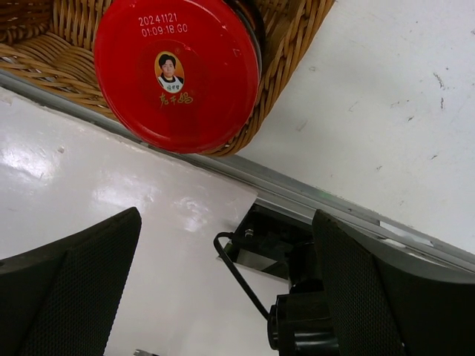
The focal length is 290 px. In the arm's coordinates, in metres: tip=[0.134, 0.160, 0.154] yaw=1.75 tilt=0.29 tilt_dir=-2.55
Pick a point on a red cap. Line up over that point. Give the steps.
Red cap: at (177, 66)
Going straight down, the gripper lands at: (243, 139)
Error right in the image ≈ -0.016 m
Error up in the image ≈ 0.073 m
Image right, in the arm's axes = (cos(yaw), sin(yaw)) = (cos(1.75), sin(1.75)) = (-0.178, 0.984)
Image up, in the arm's axes = (-sin(yaw), cos(yaw)) = (-0.984, -0.178)
Move = error right · image right + error up · image up = -0.016 · (-0.178, 0.984) + 0.073 · (-0.984, -0.178) = (-0.069, -0.029) m
Goal = tip + move = (0.134, 0.160) + (-0.069, -0.029) = (0.065, 0.131) m
Distance to move = √((-0.069)² + (-0.029)²) = 0.075 m
Lined up to begin with (within 0.02 m)? 0.075 ≥ 0.02, so no
